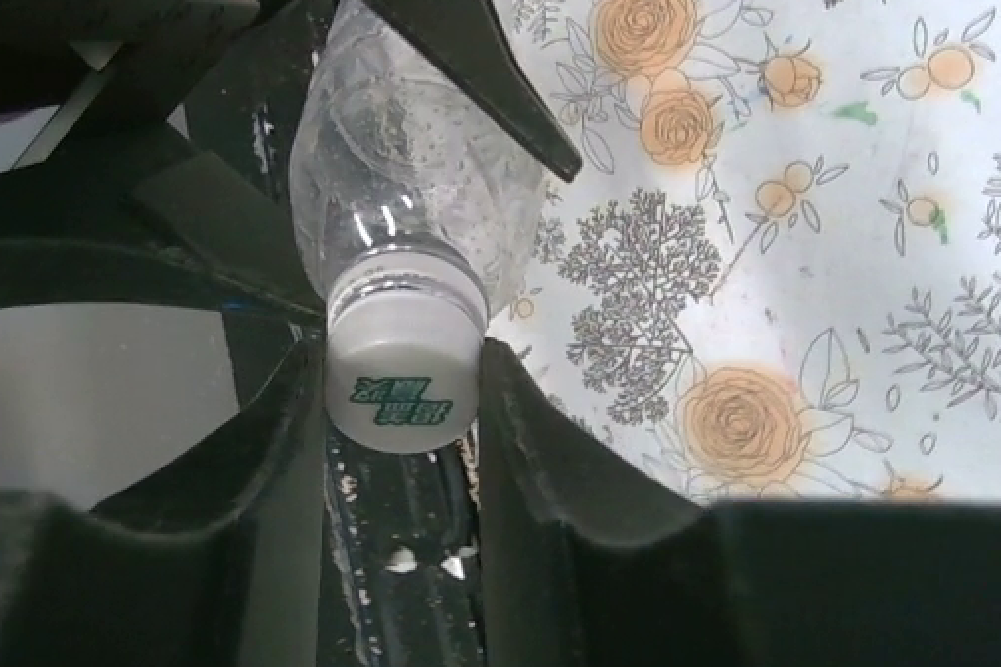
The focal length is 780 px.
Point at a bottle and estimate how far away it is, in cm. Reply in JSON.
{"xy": [418, 199], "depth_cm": 15.8}
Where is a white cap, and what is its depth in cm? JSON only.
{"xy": [404, 308], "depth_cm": 13.8}
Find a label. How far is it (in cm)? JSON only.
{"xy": [400, 396], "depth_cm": 13.7}
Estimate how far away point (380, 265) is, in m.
0.150
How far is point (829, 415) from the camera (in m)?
0.247
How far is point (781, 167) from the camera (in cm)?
25.6
